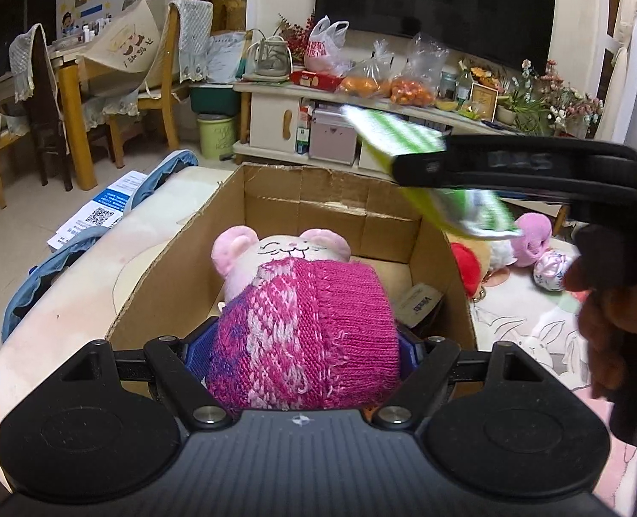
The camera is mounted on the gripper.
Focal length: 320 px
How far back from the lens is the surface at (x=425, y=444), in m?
0.051
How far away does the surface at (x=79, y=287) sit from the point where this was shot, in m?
0.239
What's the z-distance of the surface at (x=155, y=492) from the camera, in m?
0.038
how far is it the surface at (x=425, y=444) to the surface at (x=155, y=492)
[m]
0.051
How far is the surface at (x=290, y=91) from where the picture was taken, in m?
1.064
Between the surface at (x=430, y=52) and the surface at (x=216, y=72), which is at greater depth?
surface at (x=216, y=72)
